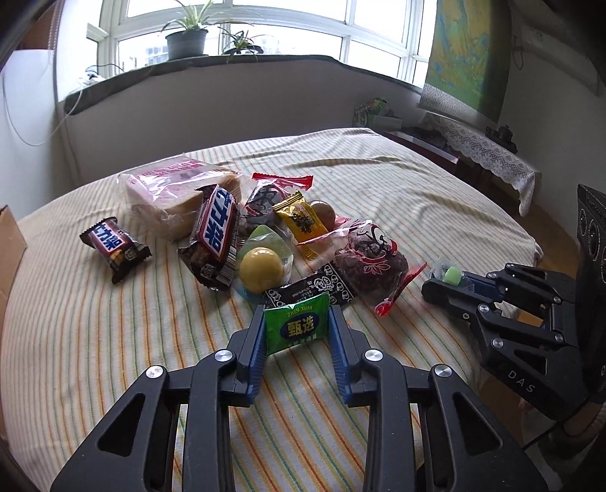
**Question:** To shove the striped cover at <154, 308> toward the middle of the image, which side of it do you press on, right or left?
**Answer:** left

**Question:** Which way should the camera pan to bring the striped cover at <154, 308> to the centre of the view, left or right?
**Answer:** left

